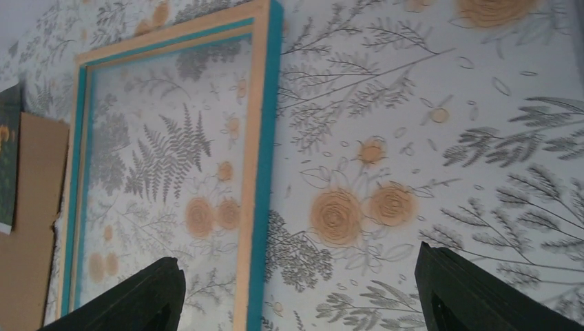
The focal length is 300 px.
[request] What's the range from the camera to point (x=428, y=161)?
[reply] 0.19 meters.
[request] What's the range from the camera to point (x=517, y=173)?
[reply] 0.16 meters.
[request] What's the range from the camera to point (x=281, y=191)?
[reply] 0.24 meters.
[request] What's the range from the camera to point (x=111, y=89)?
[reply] 0.39 meters.
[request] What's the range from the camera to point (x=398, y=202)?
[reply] 0.19 meters.
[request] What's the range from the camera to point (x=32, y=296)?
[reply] 0.49 meters.
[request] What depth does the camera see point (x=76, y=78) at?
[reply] 0.41 meters.
